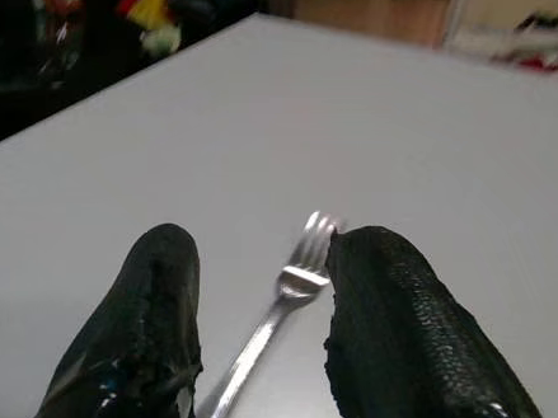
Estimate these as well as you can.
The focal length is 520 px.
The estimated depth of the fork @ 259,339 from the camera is 28.8cm.
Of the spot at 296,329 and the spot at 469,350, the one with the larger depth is the spot at 296,329.
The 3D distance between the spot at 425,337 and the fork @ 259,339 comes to 23.1cm.
